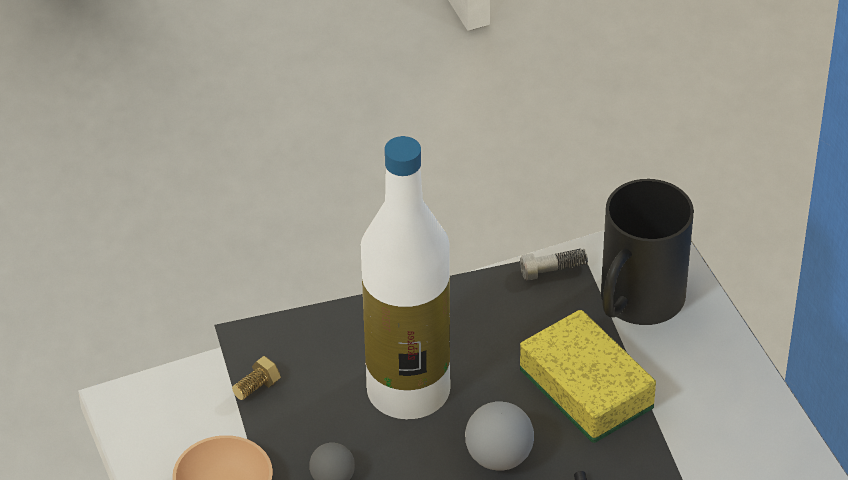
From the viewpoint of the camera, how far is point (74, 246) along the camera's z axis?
11.559ft

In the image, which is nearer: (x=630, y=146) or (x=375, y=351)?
(x=375, y=351)

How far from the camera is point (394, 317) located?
2.152 meters

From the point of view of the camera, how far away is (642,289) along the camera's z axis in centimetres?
228.9

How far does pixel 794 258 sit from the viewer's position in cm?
349.1

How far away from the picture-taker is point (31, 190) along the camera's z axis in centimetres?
360.1

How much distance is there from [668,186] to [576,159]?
52.80 inches

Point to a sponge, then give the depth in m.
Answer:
(587,375), 2.233 m

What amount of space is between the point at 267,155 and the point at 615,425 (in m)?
1.500

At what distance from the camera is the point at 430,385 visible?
2224 mm

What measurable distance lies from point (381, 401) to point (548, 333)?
0.538 ft

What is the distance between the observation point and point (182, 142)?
12.031 feet

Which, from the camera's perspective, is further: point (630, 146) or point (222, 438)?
point (630, 146)

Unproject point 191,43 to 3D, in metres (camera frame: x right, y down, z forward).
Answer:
(-0.354, -0.299, 3.818)

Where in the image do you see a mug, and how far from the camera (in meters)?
(646, 251), 2.253 meters

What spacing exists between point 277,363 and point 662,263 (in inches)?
14.30

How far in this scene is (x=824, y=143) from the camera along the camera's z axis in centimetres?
245.2

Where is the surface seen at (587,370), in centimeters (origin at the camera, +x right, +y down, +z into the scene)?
(14.6, 11.7, 223.7)

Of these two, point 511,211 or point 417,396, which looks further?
point 511,211
